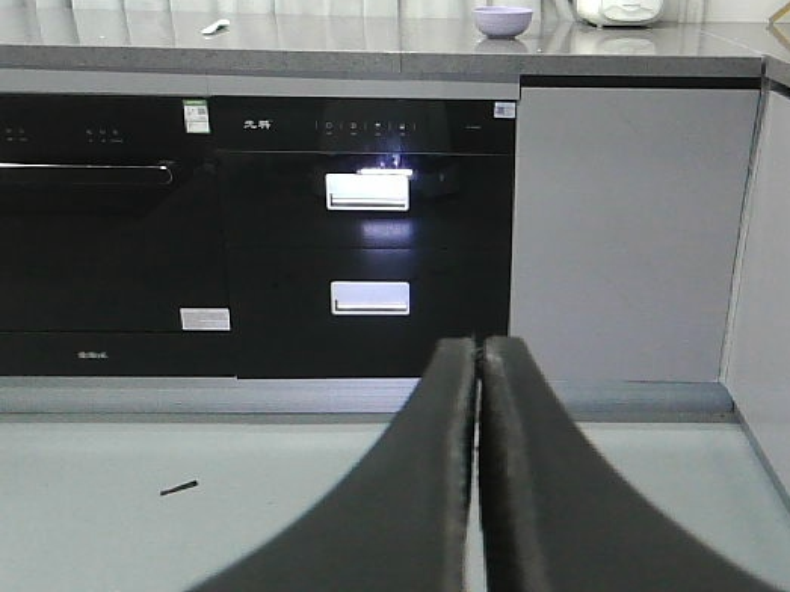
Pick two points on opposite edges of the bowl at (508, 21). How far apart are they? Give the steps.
True size ≈ 11.4 cm
Edges: (475, 21), (529, 21)
Size in the image = 529 - 475 = 54 px
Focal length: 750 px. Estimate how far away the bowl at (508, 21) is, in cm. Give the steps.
Distance from the camera = focal length × true size / size in the image = 750 × 11.4 / 54 = 158.3 cm
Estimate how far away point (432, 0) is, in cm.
199.6
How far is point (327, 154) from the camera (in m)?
1.475
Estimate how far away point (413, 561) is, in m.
0.062
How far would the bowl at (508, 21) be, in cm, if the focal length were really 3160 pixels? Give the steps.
Distance from the camera = focal length × true size / size in the image = 3160 × 11.4 / 54 = 667.1 cm
